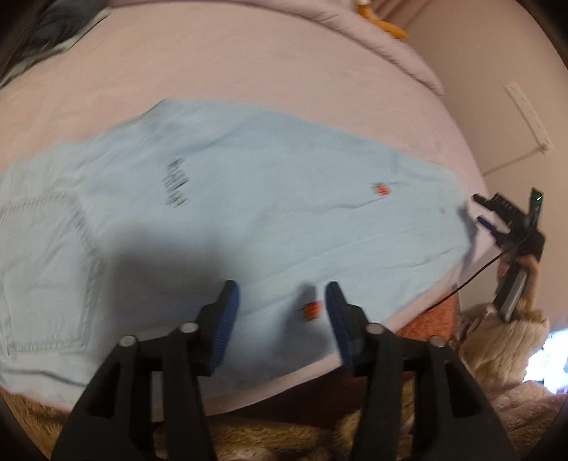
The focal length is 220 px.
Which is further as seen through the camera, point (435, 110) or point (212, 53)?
point (435, 110)

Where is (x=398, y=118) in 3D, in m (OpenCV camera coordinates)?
(0.212, -0.210, 0.327)

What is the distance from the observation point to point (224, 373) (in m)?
0.112

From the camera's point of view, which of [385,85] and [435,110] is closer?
[385,85]

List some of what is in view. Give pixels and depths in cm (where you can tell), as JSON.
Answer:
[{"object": "power strip", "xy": [529, 117]}, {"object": "pink bed", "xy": [249, 71], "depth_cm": 20.6}, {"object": "brown fluffy blanket", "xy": [249, 436]}, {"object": "fluffy sleeve", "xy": [508, 340]}]

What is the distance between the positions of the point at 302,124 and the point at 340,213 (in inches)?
3.93

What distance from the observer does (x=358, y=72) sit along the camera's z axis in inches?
13.11

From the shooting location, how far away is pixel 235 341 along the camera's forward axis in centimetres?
12.2

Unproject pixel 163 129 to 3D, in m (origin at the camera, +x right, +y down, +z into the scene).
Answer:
(-0.097, -0.081, 0.141)

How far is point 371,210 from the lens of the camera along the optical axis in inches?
8.10

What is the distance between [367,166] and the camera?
227 mm

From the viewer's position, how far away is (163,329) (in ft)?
0.351

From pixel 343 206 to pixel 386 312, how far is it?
10.3 centimetres

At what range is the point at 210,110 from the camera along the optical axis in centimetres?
16.1

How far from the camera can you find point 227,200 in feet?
0.489

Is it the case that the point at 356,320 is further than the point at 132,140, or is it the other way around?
the point at 132,140

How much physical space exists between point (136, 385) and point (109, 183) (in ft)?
0.438

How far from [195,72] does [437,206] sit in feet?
1.243
